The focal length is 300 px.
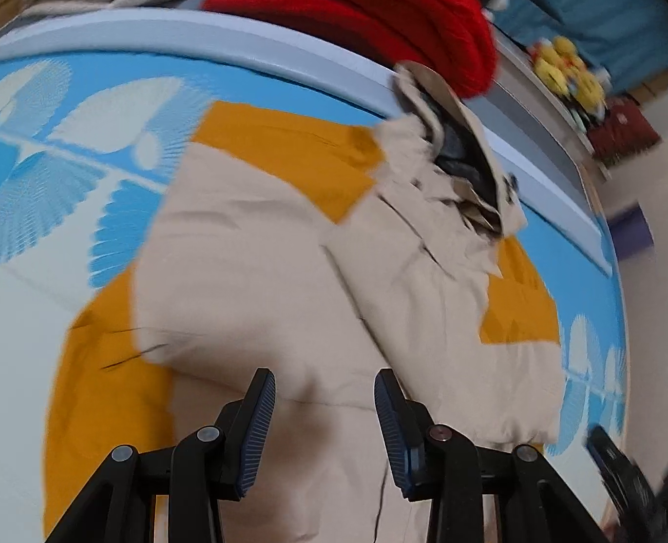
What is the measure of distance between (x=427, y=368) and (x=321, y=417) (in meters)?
0.123

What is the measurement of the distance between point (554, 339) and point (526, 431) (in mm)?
184

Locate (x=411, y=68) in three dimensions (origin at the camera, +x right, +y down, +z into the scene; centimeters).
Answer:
(13.9, -36.5, 43.8)

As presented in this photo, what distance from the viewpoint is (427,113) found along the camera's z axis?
1.294 feet

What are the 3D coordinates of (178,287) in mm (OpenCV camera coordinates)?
(-117, 10, 206)

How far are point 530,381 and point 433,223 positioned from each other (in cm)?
27.7

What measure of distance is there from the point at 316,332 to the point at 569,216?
0.787 meters

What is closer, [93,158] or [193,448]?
[193,448]

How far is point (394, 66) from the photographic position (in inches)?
18.36

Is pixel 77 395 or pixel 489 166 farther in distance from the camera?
pixel 489 166

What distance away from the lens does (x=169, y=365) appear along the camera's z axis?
0.628 feet

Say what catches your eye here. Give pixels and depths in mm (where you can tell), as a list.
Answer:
- orange cloth [99,407]: 159 mm
- beige hooded jacket [270,271]: 249 mm
- red knit garment [377,17]

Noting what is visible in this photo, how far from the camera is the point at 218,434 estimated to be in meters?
0.071

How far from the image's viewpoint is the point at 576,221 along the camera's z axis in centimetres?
64.4

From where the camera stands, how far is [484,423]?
0.296 meters

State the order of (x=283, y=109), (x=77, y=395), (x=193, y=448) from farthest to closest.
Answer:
(x=283, y=109) → (x=77, y=395) → (x=193, y=448)

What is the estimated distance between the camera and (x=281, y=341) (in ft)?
0.774

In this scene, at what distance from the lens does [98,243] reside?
20.6 centimetres
